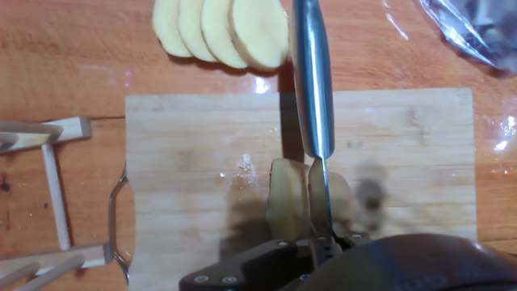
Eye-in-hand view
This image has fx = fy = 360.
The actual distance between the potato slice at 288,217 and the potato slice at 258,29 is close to 6.7 in.
